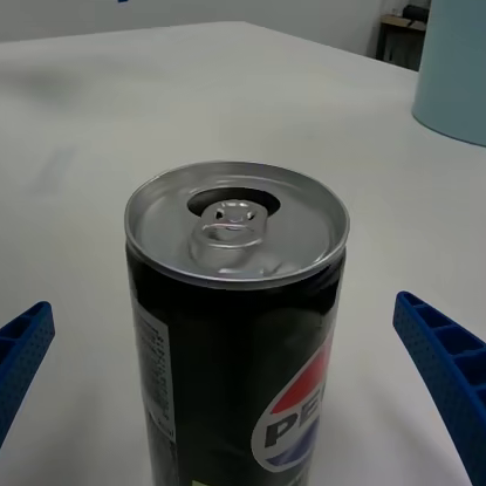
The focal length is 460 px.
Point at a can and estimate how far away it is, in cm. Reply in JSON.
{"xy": [234, 298], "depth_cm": 8.8}
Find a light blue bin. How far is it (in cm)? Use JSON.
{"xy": [463, 76], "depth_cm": 39.2}
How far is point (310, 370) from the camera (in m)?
0.106
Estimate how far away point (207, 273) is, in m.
0.090
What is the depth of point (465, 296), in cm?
23.1
